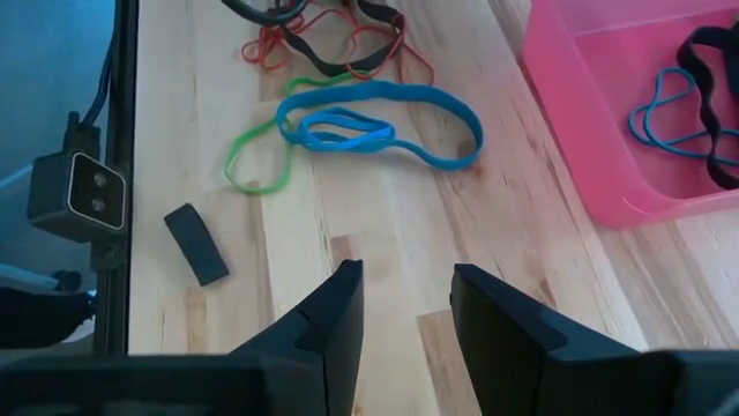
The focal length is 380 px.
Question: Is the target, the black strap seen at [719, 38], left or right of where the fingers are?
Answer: Right.

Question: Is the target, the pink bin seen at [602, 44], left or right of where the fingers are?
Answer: Right.

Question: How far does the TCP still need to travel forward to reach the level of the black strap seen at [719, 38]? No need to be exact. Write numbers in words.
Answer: Twenty-three centimetres.

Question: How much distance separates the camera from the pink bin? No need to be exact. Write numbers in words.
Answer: Thirty-one centimetres.

